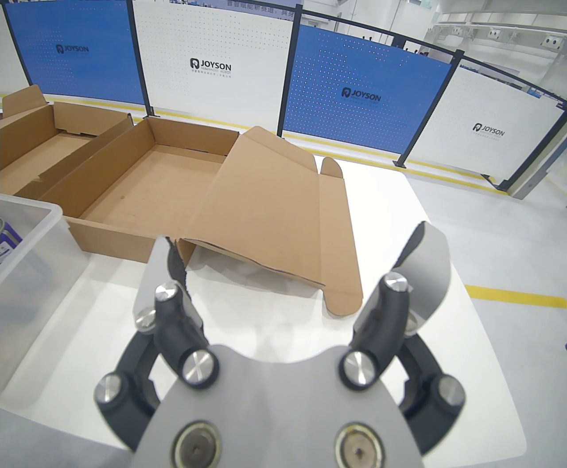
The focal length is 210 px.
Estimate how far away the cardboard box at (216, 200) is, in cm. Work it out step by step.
Actual span ≈ 48.2 cm
Endpoints: (80, 165), (352, 235)
Apparent span = sqrt((352 - 80)^2 + (235 - 165)^2) = 281 px
Distance = focal length * actual span / apparent span = 210 * 48.2 / 281 = 36.0 cm
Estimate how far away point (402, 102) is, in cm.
207.1
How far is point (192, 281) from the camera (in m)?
0.291
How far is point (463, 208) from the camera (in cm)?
202.3
